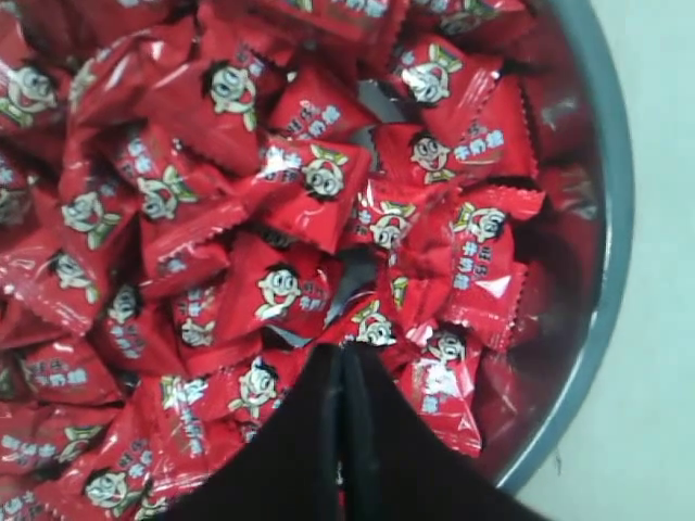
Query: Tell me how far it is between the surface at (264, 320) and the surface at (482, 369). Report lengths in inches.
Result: 2.9 inches
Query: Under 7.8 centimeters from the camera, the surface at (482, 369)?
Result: no
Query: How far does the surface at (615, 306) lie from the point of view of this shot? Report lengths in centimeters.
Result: 14.3 centimeters
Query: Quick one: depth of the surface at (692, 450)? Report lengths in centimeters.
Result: 20.2 centimeters
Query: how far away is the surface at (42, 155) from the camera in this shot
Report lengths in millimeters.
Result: 134 millimeters
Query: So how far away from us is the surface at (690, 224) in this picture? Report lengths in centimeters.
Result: 18.1 centimeters
